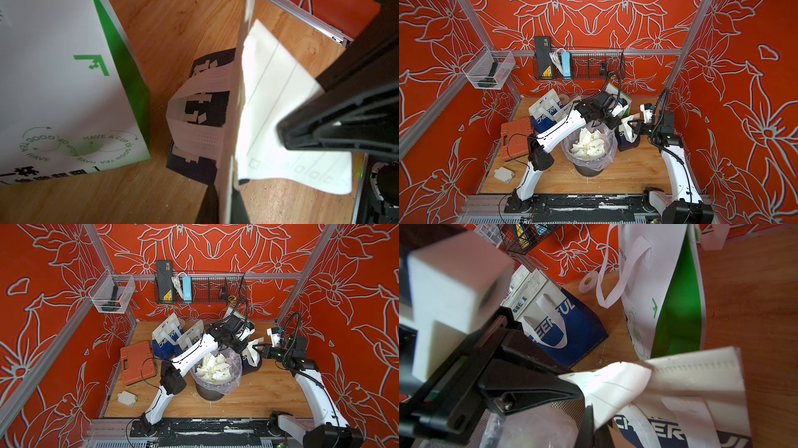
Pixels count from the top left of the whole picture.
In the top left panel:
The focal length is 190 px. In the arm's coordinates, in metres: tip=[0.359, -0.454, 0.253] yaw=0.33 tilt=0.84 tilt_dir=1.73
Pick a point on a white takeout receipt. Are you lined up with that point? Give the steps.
White takeout receipt: pixel (268, 97)
Going straight down, the gripper lands at: (223, 194)
Offset right in the image ≈ 0.014 m
Offset up in the image ≈ 0.038 m
Image right, in the arm's axes = (cos(yaw), sin(yaw)) = (cos(0.33), sin(0.33)) = (0.946, 0.324)
Image up, in the arm's axes = (-sin(yaw), cos(yaw)) = (-0.324, 0.946)
Move = offset right × image right + offset up × image up = 0.014 × (0.946, 0.324) + 0.038 × (-0.324, 0.946) = (0.001, 0.040) m
Goal = tip + move = (0.359, -0.454) + (0.001, 0.040) = (0.360, -0.414) m
Distance to move = √(0.001² + 0.040²) = 0.040 m
Lined up (within 0.02 m)? 0.040 ≥ 0.02, so no
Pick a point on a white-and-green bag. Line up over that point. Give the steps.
White-and-green bag: pixel (48, 68)
Going straight down, the gripper lands at: (223, 194)
Offset right in the image ≈ -0.117 m
Offset up in the image ≈ 0.072 m
Image right, in the arm's axes = (cos(yaw), sin(yaw)) = (cos(0.33), sin(0.33)) = (0.946, 0.324)
Image up, in the arm's axes = (-sin(yaw), cos(yaw)) = (-0.324, 0.946)
Move = offset right × image right + offset up × image up = -0.117 × (0.946, 0.324) + 0.072 × (-0.324, 0.946) = (-0.134, 0.030) m
Goal = tip + move = (0.359, -0.454) + (-0.134, 0.030) = (0.225, -0.424) m
Distance to move = √((-0.134)² + 0.030²) = 0.137 m
Already lined up (within 0.02 m)? 0.137 ≥ 0.02, so no
